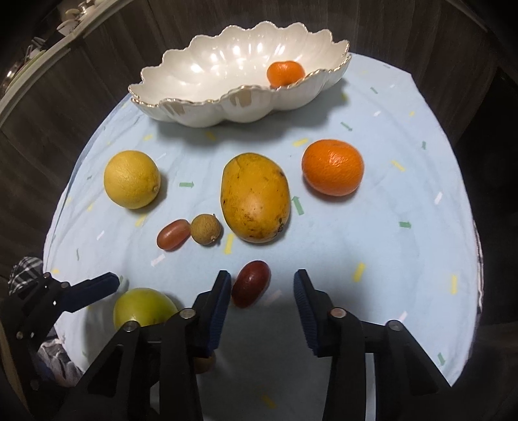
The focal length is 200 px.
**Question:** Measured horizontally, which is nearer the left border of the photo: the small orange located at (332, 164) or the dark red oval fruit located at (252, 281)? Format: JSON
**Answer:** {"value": "the dark red oval fruit"}

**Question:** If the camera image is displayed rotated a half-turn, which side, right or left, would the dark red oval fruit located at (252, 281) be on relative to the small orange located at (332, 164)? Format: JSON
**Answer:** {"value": "right"}

